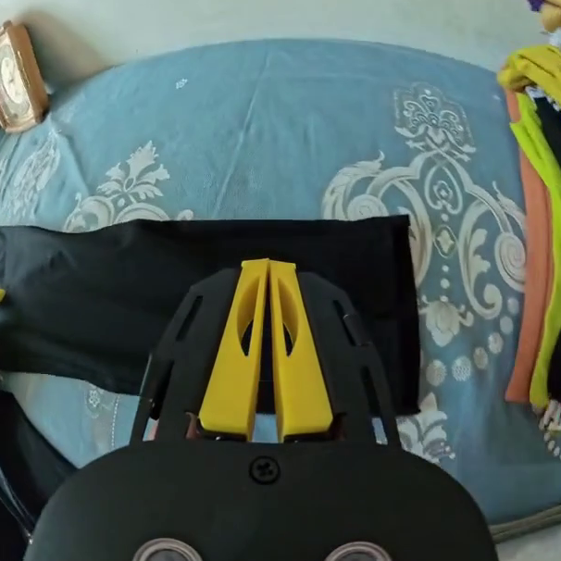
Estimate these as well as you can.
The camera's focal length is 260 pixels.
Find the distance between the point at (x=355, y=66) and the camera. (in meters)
Close to 0.227 m.
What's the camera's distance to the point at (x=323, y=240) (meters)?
I'd say 0.185 m.
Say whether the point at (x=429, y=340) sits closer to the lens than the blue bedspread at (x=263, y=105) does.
Yep.
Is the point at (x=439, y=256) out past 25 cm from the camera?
Nope.
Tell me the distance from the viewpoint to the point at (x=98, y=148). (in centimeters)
Somewhere near 27.0 cm.
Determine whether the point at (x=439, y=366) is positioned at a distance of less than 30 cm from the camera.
Yep.
